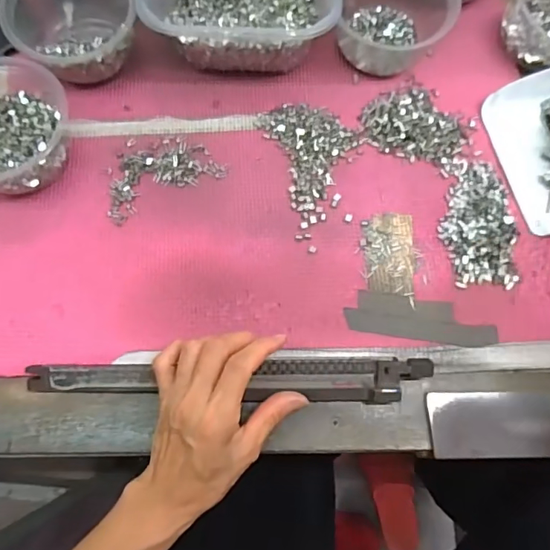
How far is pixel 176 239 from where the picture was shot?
428 millimetres

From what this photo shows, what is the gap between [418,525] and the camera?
97.5cm

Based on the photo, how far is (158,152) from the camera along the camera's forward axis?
1.476ft

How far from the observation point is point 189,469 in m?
0.333

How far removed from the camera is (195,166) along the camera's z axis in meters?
0.447

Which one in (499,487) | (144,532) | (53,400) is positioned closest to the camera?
(144,532)

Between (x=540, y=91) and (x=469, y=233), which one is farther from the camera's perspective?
(x=540, y=91)

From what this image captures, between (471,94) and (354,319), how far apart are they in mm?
252

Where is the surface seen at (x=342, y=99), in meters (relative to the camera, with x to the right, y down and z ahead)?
(0.064, -0.167, 0.473)

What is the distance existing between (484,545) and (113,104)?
59.0 centimetres

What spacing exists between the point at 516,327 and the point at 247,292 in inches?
8.77

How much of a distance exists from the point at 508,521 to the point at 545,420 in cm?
21.4

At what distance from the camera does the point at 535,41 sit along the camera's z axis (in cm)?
47.6

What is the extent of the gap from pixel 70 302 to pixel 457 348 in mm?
318

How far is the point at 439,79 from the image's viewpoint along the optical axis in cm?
47.9

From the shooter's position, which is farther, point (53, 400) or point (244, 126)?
point (244, 126)

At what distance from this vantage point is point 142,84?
1.566ft

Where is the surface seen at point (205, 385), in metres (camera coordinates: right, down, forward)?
(-0.048, 0.076, 0.341)

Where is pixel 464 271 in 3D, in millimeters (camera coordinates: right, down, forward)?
(159, -3, 415)

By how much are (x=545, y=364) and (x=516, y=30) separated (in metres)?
0.319

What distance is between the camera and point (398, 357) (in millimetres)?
395

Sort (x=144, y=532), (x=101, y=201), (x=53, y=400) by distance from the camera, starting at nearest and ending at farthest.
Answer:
(x=144, y=532), (x=53, y=400), (x=101, y=201)

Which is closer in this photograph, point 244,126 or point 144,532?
point 144,532
